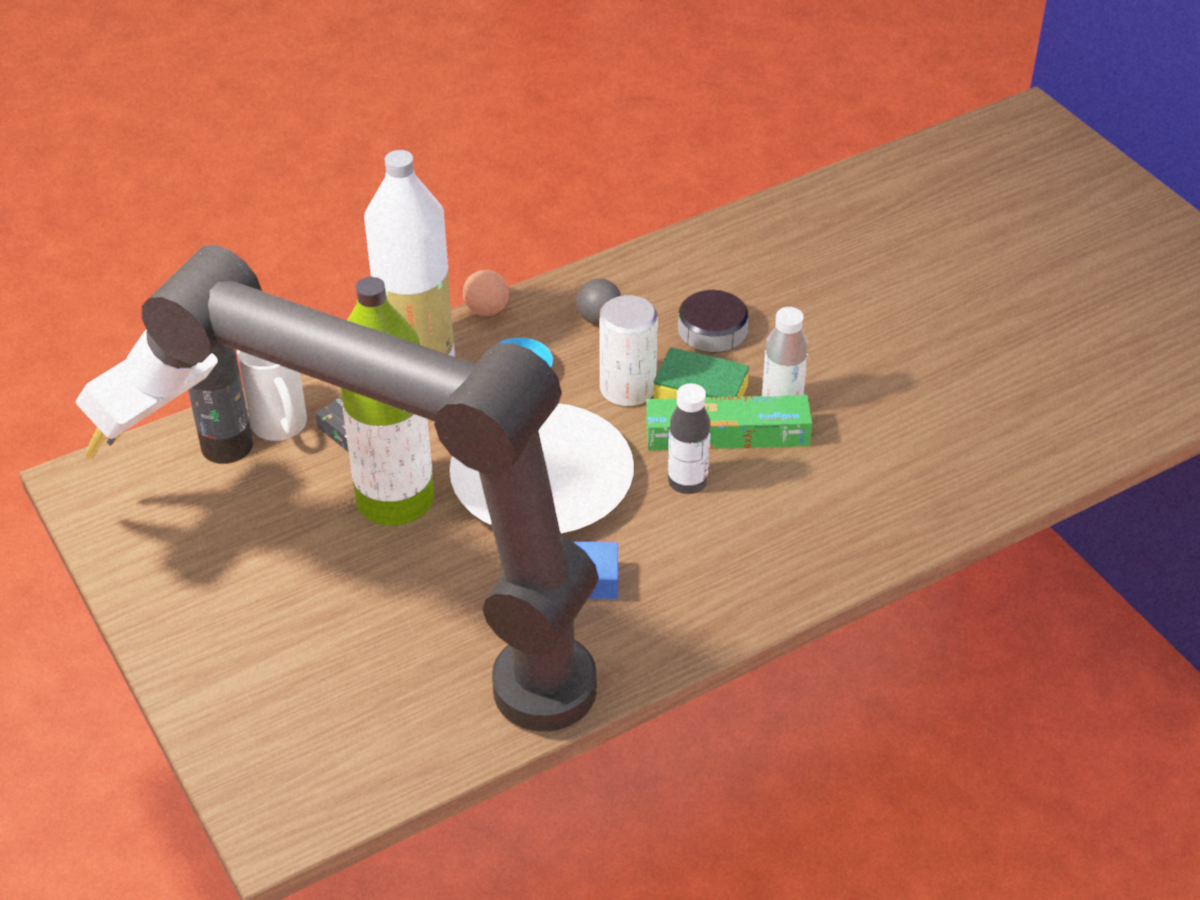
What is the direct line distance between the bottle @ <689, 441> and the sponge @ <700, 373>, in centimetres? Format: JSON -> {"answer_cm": 17}
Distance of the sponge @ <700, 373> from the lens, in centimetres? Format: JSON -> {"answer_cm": 226}
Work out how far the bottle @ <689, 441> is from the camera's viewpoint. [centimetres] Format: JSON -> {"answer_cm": 211}
